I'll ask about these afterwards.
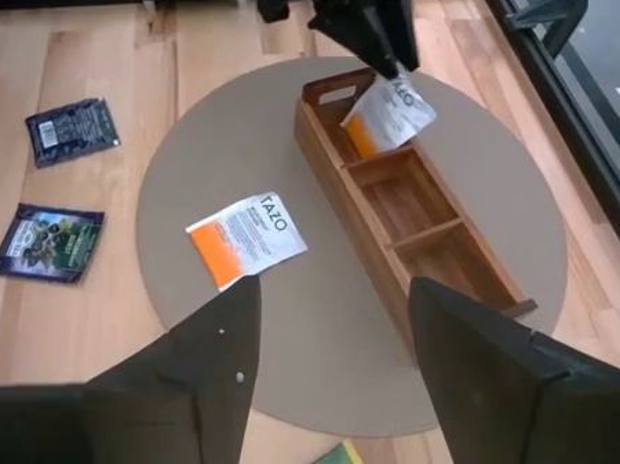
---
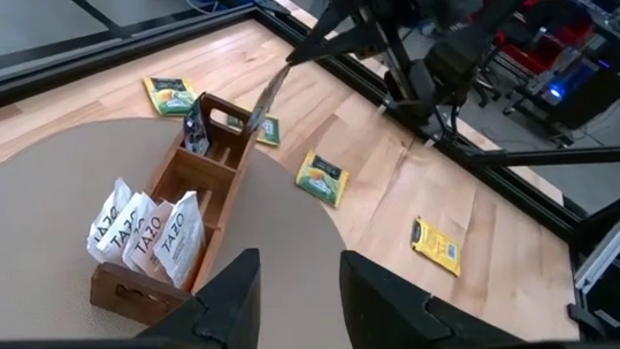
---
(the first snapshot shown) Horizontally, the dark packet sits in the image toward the left.
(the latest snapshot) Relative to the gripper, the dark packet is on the left.
